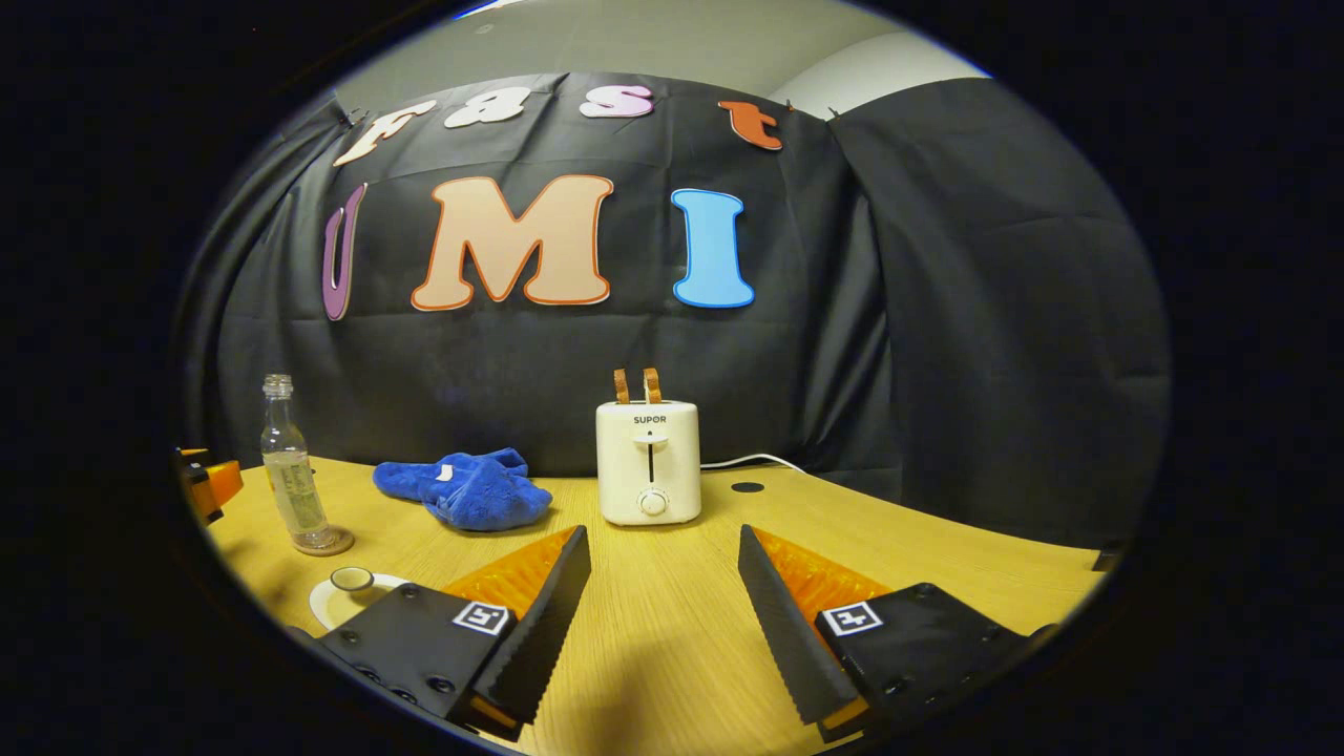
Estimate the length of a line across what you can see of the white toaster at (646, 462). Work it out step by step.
Real span ≈ 12.5 cm
Endpoints: (598, 464), (699, 461)
Apparent span = sqrt((699 - 598)^2 + (464 - 461)^2) = 101 px
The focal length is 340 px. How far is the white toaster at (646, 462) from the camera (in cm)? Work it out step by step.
Distance from the camera = focal length * real span / apparent span = 340 * 12.5 / 101 = 42.1 cm
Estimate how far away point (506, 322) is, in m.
0.57
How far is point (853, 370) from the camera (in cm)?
66.7
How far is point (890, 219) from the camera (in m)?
0.61
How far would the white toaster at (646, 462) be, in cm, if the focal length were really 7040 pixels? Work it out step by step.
Distance from the camera = focal length * real span / apparent span = 7040 * 12.5 / 101 = 871.3 cm
